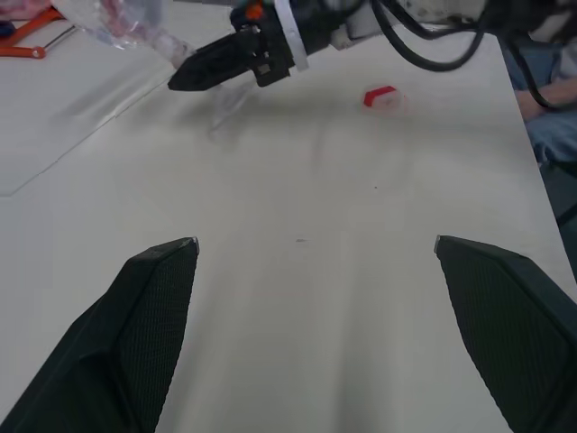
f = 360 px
[request] Which of the small red-and-white cap at (x=382, y=96) and the spot at pixel (x=315, y=252) is at the front, depth-wise?
[reply] spot at pixel (x=315, y=252)
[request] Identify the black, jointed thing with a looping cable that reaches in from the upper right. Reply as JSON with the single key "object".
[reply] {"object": "robot arm"}
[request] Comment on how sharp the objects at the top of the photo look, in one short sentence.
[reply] The objects at the top look somewhat blurry.
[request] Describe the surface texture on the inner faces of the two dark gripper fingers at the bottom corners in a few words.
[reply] Fine parallel ridges
